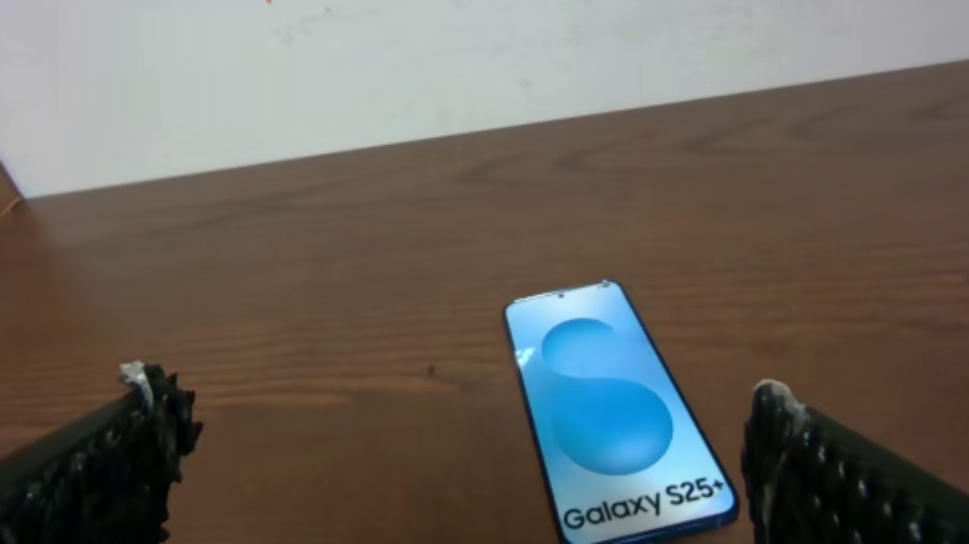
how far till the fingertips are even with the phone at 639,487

I'd say 10.4 centimeters.

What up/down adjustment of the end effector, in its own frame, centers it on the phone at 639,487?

It's 14.1 centimeters down.

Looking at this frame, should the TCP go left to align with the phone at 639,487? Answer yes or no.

No

